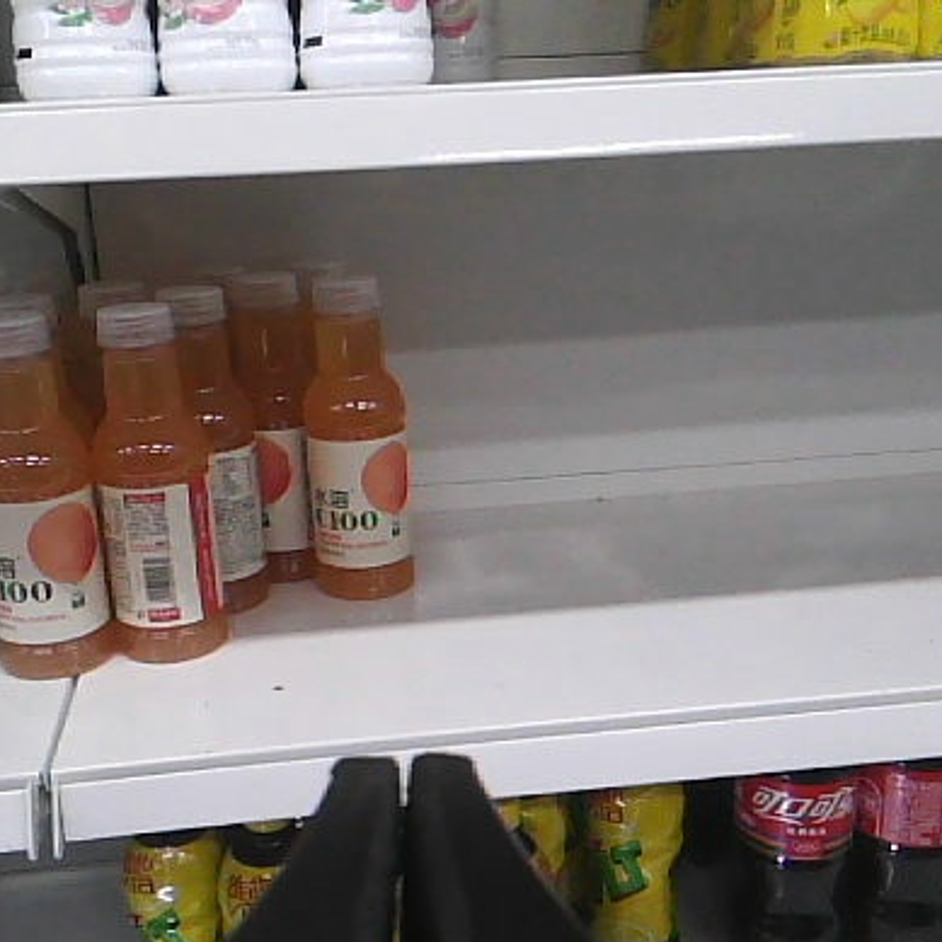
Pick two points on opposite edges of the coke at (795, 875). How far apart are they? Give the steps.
Actual span: about 6.2 cm
Opposite edges: (742, 875), (836, 875)
Span in the image = 836 - 742 = 94 px
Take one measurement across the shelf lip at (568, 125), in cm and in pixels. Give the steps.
Actual span: about 3.0 cm
Opposite edges: (567, 81), (570, 158)
Span in the image = sqrt((570 - 567)^2 + (158 - 81)^2) = 77 px
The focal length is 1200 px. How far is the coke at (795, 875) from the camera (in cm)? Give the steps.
Distance from the camera = focal length * actual span / span in the image = 1200 * 6.2 / 94 = 79.1 cm
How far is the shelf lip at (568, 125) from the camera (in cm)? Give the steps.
Distance from the camera = focal length * actual span / span in the image = 1200 * 3.0 / 77 = 46.8 cm
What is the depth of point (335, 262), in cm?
84.3
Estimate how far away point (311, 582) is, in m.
0.79
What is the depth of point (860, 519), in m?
0.86
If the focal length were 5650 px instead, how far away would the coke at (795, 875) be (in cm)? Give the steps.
Distance from the camera = focal length * actual span / span in the image = 5650 * 6.2 / 94 = 372.7 cm
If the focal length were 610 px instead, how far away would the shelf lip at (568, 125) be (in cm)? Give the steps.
Distance from the camera = focal length * actual span / span in the image = 610 * 3.0 / 77 = 23.8 cm
